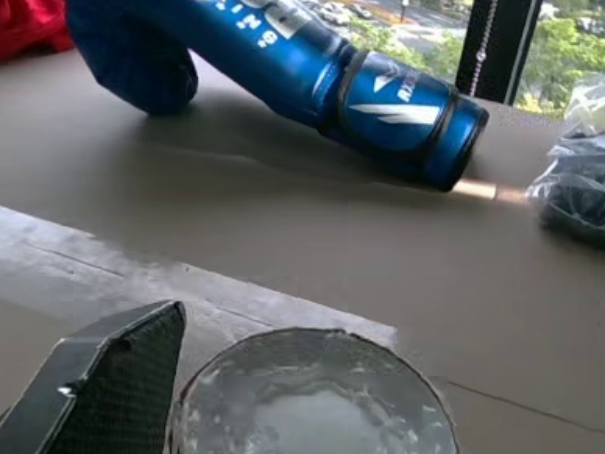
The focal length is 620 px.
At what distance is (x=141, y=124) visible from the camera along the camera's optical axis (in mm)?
434

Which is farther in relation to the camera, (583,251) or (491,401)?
(583,251)

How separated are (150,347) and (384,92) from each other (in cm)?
30.5

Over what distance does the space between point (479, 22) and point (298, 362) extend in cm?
67.1

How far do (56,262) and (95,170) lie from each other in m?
0.100

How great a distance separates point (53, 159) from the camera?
37.3 cm

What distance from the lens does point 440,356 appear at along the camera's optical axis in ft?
0.807

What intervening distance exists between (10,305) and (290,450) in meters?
0.198

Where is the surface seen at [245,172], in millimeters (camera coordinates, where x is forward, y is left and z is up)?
(386, 35, 33)

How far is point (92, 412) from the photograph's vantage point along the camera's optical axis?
7.0 centimetres

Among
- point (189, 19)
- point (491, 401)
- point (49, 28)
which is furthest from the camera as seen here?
point (49, 28)

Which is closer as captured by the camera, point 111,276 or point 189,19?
point 111,276

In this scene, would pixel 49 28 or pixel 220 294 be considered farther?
pixel 49 28

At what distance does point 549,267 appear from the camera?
319 mm

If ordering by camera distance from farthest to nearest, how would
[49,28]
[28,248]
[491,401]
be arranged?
1. [49,28]
2. [28,248]
3. [491,401]

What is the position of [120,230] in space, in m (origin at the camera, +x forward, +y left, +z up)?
(0.309, 0.089, -0.002)

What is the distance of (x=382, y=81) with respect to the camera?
371 millimetres

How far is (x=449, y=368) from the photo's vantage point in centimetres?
24.0

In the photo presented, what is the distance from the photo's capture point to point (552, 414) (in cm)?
21.9

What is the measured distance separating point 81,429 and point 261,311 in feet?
0.637

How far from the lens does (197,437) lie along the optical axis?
89 millimetres

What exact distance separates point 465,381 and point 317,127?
20.0 centimetres

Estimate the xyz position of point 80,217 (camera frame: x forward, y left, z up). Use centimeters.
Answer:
(31.7, 11.1, 0.4)
